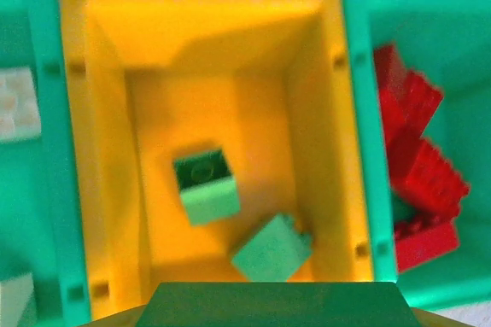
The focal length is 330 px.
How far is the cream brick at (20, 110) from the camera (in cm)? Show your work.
Actual size ~ 3.7 cm
Opposite edges: (20, 67), (20, 140)
Size in the image = 140 - 67 = 73 px
Depth = focal length * actual size / size in the image = 330 * 3.7 / 73 = 16.7 cm
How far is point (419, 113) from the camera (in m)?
0.222
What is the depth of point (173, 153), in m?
0.208
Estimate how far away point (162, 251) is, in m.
0.206
